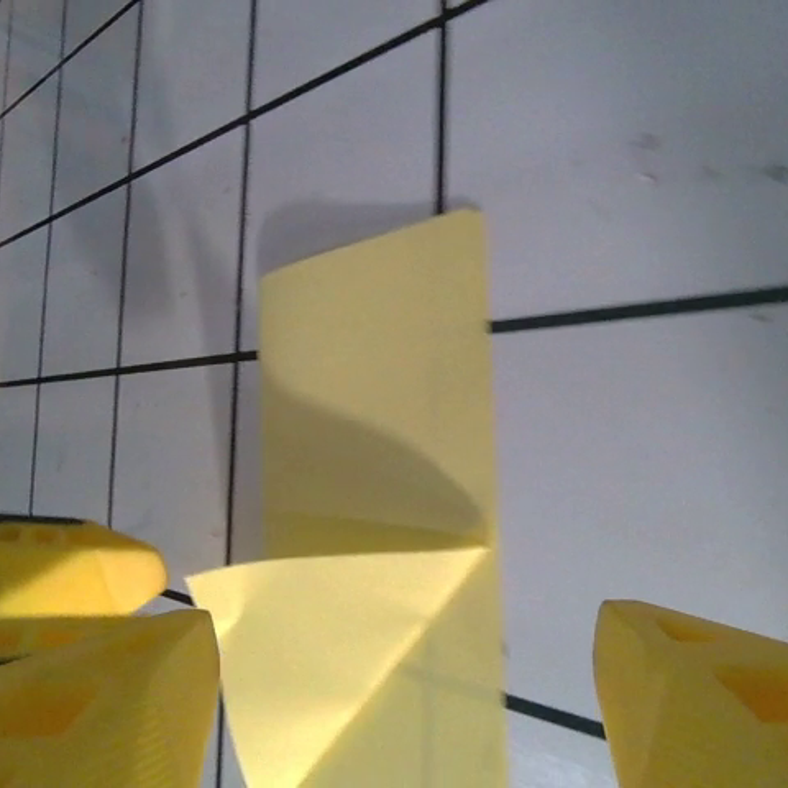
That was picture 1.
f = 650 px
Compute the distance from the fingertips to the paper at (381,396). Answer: Roughly 0.119 metres.
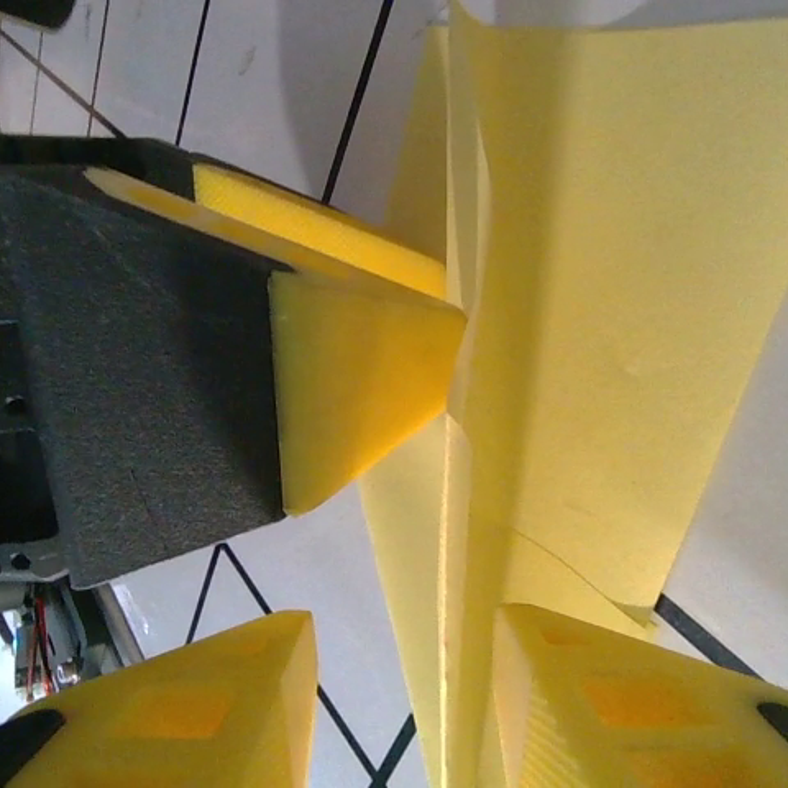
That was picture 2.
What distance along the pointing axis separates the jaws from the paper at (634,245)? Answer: Roughly 0.050 metres.
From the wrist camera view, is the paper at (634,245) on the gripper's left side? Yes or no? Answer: No.
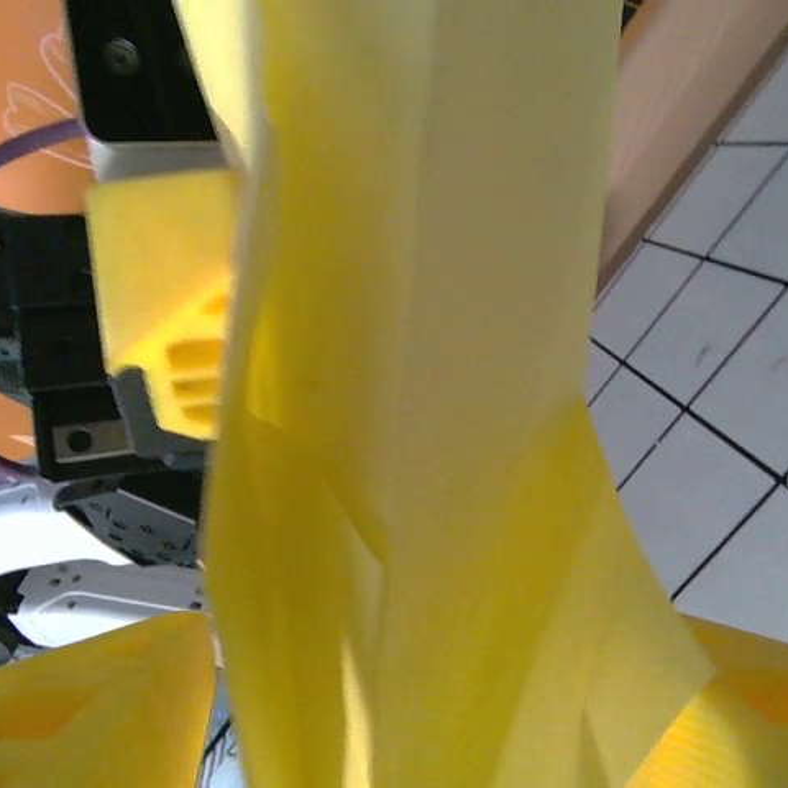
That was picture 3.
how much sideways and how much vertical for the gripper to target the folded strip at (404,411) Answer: 0.000 metres right, then 0.035 metres up.
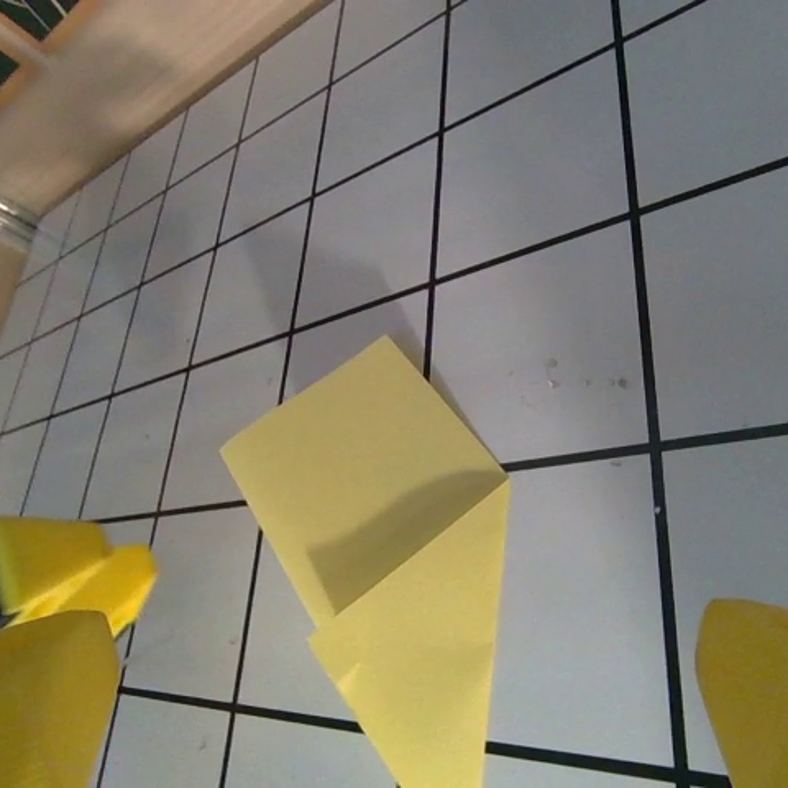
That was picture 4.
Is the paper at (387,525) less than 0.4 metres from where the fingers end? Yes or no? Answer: Yes.
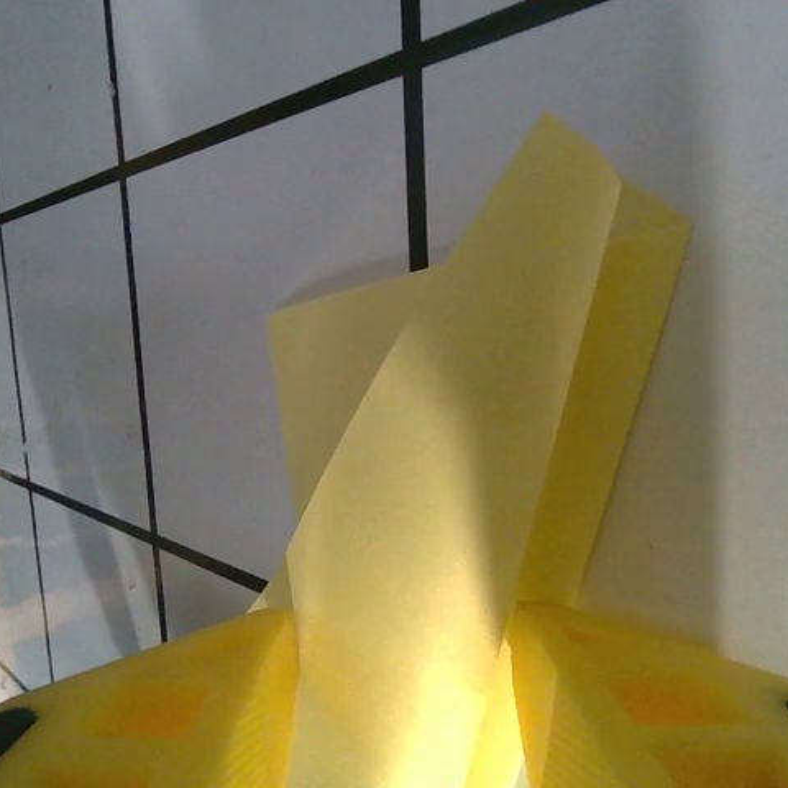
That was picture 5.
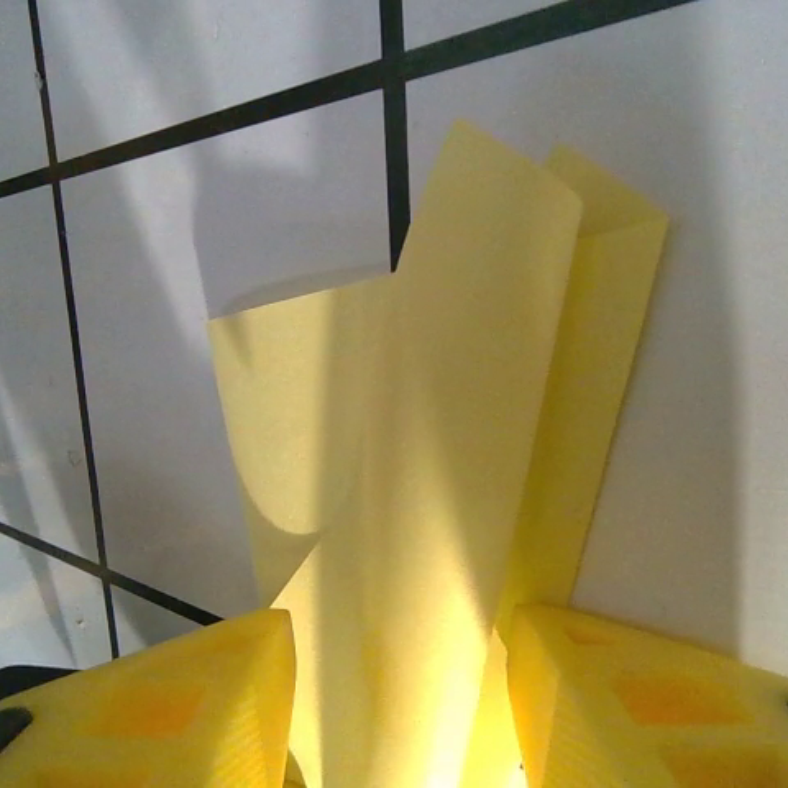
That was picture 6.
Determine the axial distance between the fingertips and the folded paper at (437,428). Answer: Roughly 0.011 metres.
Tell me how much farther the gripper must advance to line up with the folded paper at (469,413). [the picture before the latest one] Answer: Roughly 0.015 metres.
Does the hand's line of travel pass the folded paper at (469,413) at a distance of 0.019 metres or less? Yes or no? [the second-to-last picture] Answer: No.
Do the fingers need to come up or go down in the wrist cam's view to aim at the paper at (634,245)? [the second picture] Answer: Up.
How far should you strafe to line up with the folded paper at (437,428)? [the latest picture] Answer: 0.005 metres right.
